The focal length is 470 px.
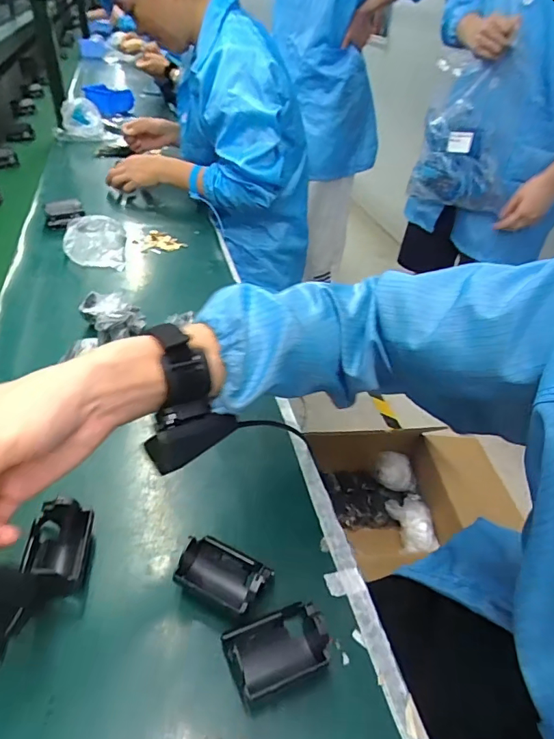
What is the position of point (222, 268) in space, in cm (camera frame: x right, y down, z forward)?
(-9.5, -17.6, 82.8)

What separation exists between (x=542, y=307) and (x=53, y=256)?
2.539 ft

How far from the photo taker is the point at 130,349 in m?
0.320

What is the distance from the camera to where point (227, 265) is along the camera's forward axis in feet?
2.718

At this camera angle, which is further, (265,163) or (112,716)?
(265,163)

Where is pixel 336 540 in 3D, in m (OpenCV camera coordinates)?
(0.055, 0.159, 0.439)

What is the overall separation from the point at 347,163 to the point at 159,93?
86.2cm

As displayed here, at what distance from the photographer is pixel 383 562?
36.17 inches

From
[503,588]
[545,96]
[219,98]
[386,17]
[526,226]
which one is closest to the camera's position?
[503,588]

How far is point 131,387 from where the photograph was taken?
314 mm

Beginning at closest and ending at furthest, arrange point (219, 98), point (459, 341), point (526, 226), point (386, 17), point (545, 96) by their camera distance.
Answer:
point (459, 341) < point (219, 98) < point (545, 96) < point (526, 226) < point (386, 17)

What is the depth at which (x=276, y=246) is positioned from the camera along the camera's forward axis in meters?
1.100

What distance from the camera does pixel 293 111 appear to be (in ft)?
3.034

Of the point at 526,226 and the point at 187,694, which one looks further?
the point at 526,226

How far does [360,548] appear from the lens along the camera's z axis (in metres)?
1.074

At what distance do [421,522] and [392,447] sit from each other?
0.191 m

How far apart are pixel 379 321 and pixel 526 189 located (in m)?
0.889

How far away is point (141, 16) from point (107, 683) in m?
1.216

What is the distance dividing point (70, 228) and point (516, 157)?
934 mm

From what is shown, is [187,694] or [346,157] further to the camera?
[346,157]

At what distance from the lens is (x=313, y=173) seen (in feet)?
4.955

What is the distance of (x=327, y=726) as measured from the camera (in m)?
0.330

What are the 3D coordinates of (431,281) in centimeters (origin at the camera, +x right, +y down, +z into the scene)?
(11.9, -6.8, 36.5)
